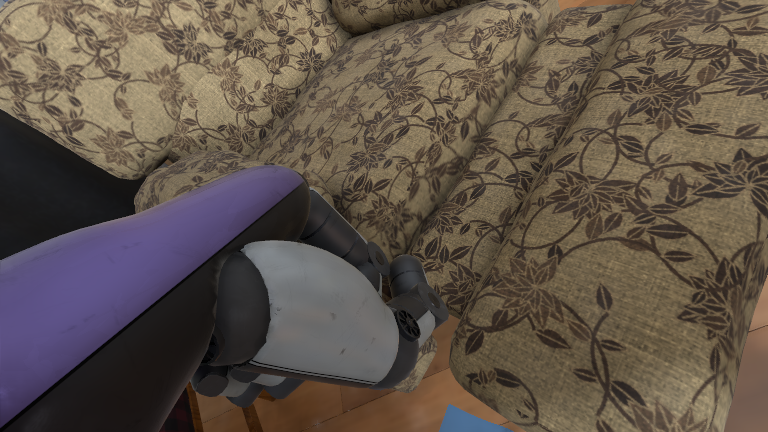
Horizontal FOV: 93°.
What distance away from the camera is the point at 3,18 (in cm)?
67.0

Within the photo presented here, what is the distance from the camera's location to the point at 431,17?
779 millimetres

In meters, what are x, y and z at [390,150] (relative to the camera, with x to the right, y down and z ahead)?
(0.010, -0.103, 0.576)

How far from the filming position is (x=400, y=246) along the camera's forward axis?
21.55 inches

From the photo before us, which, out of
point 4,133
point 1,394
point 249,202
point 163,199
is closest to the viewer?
point 1,394

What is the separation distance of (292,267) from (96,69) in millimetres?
872

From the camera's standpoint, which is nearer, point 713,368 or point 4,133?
point 713,368

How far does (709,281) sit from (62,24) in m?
1.07

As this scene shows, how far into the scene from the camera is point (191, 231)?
11.6cm

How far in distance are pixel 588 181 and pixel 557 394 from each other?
0.24m

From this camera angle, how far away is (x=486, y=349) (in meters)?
0.39

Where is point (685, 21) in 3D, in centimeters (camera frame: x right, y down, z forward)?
(40.1, -25.8, 48.4)

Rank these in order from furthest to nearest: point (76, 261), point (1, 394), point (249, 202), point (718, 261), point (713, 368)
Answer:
1. point (718, 261)
2. point (713, 368)
3. point (249, 202)
4. point (76, 261)
5. point (1, 394)

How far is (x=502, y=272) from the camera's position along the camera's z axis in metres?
0.42

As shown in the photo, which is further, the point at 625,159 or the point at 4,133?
the point at 4,133

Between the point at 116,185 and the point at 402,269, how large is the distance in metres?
1.57

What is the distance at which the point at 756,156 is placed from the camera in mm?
365

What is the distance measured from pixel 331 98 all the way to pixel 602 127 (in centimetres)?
53.1

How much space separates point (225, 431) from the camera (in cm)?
106.9

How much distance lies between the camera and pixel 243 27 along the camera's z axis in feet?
2.84

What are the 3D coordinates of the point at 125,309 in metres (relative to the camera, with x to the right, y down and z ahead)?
(-0.060, 0.022, 0.085)

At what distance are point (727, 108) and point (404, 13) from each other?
0.63 metres
